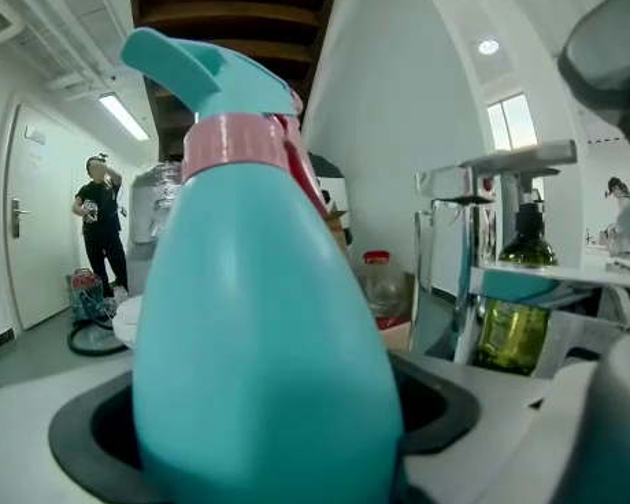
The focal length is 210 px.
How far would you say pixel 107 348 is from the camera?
84.3 centimetres

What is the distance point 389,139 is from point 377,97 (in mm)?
265

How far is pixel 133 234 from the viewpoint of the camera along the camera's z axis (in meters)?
0.814

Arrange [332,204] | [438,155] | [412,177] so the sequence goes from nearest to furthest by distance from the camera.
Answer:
[438,155], [412,177], [332,204]

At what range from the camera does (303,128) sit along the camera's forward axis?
81.58 inches

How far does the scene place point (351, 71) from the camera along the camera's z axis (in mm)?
1113

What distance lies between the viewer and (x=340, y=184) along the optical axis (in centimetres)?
115.0

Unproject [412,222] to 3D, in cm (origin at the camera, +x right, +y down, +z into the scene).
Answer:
(43.5, -12.9, 89.2)

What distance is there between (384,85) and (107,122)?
3467 mm

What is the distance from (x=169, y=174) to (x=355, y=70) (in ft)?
4.202

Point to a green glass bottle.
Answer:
(512, 317)

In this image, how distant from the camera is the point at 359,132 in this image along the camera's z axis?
1170 mm

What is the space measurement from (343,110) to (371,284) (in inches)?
47.52

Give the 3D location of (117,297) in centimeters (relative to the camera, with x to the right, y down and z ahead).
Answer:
(-217.5, 52.2, 164.1)

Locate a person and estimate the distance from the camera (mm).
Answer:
(103, 226), 1377 mm

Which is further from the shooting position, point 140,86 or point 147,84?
point 140,86

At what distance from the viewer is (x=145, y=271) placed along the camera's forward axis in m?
0.817

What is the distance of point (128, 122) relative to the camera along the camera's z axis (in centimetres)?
166.9

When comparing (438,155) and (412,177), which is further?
(412,177)
